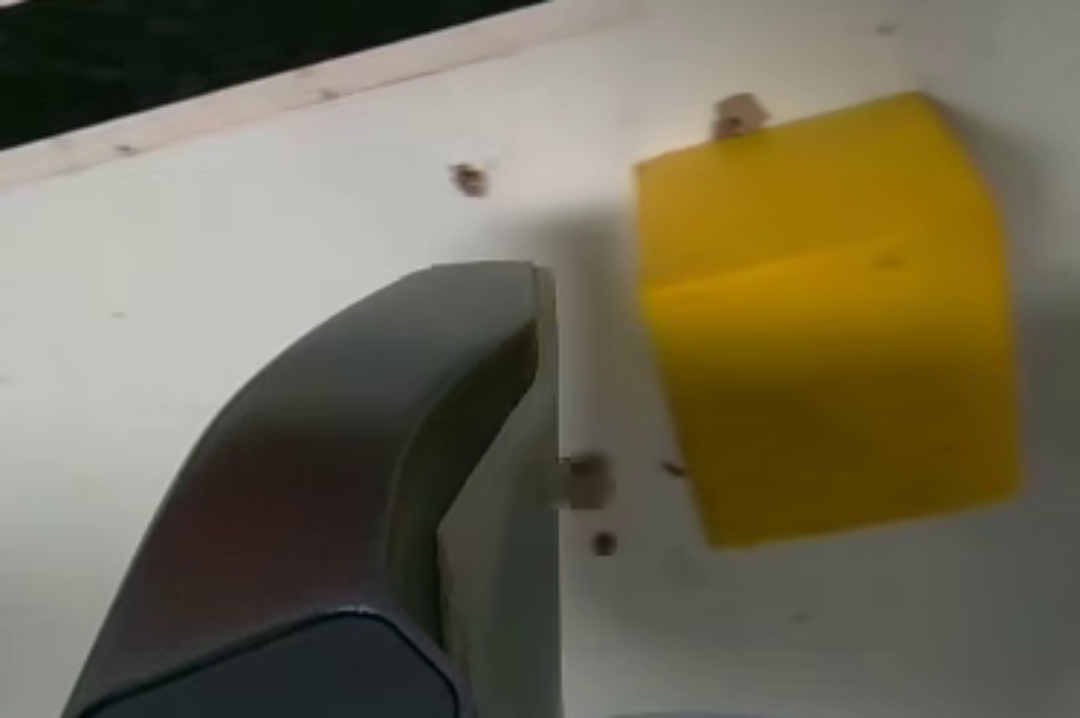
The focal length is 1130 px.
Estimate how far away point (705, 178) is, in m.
0.141
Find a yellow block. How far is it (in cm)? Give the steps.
Pixel: (823, 256)
Endpoints: (660, 369), (1005, 283)
Size in pixels = √((1005 − 660)² + (369 − 283)²) = 356 px
Real size ≈ 3.6 cm
Depth = focal length × real size / size in pixels = 1130 × 3.6 / 356 = 11.4 cm
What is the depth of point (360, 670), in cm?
7.0
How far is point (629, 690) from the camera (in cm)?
21.3
